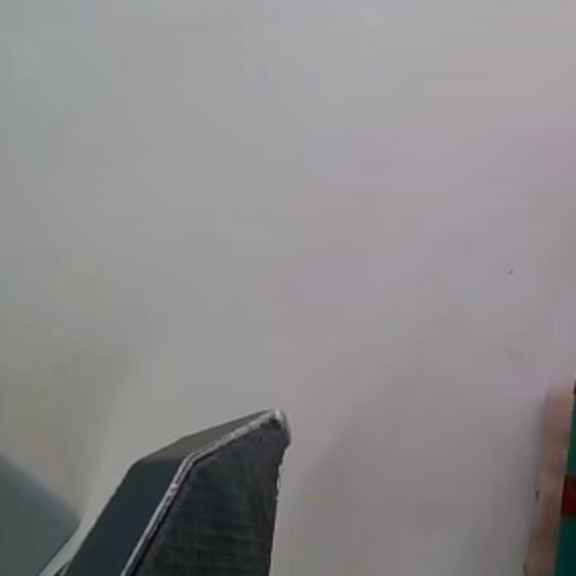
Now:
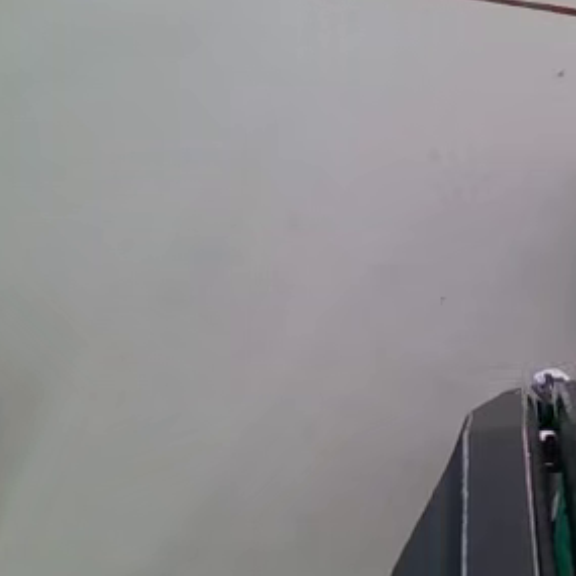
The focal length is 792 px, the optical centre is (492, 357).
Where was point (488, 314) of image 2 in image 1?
[557, 283]
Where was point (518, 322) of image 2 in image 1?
out of view
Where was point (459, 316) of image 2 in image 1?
[529, 285]
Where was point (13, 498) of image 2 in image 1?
[105, 458]
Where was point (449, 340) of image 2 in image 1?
[520, 308]
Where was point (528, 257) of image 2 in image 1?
out of view
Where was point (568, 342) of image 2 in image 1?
out of view
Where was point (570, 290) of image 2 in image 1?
out of view
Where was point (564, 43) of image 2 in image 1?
out of view
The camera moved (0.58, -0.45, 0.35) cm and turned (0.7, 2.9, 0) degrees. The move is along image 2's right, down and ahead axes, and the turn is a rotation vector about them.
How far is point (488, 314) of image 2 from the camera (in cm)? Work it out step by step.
In image 1: (557, 283)
Lens distortion: small
Corrected for the turn = (557, 283) rotated by (-0.7, -2.9, 0) degrees = (517, 293)
Shift in x = 517 - 488 = 29 px
Pixels from centre = 517 - 492 = 25 px
Depth = (focal length · move right - pixels from centre · move ahead) / shift = (792 · 0.58 - 25 · 0.35) / 29 = (459.36 - 8.75) / 29 = 450.61 / 29 = 15.5 cm
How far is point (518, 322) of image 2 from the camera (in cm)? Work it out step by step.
In image 1: out of view, so can't triangulate
Depth by eye ≈ 15.2 cm
